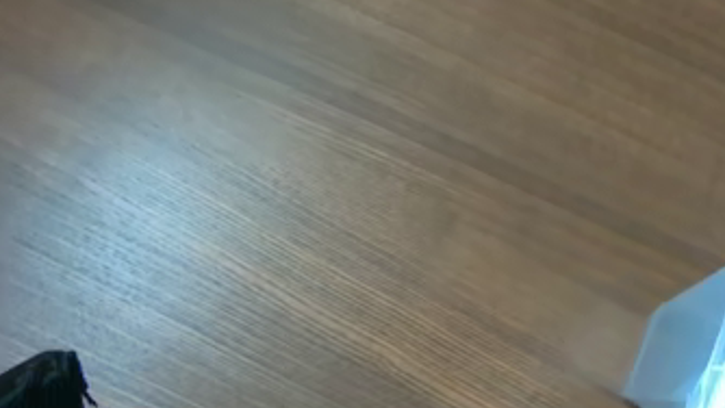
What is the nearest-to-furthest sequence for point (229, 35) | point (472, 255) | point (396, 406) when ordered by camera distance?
point (396, 406) → point (472, 255) → point (229, 35)

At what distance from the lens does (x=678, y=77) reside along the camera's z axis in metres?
0.466

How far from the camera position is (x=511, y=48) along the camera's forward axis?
463mm

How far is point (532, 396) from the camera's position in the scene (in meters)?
0.401

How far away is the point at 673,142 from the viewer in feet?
1.480

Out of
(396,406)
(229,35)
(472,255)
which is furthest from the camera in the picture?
(229,35)

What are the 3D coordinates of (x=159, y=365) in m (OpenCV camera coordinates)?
(-0.106, 0.085, 0.394)

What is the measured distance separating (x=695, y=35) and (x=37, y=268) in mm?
447

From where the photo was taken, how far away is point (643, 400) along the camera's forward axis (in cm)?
39.4

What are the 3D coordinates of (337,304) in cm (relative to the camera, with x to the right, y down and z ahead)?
(-1.3, 5.6, 40.8)

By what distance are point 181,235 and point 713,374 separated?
0.929ft

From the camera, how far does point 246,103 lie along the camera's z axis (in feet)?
1.442

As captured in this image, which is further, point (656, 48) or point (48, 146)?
point (656, 48)

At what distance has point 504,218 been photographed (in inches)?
16.90

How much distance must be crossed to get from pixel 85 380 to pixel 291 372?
0.347 feet

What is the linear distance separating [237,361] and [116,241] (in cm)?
9.6

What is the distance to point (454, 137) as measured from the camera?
1.452 feet

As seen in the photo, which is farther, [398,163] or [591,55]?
[591,55]

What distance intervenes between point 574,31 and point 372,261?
0.214 meters

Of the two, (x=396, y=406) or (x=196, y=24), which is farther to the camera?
(x=196, y=24)

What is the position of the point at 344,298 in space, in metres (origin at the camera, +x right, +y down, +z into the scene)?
(-0.009, 0.053, 0.410)

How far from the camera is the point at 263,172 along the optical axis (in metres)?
0.428

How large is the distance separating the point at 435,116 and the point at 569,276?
0.425 feet
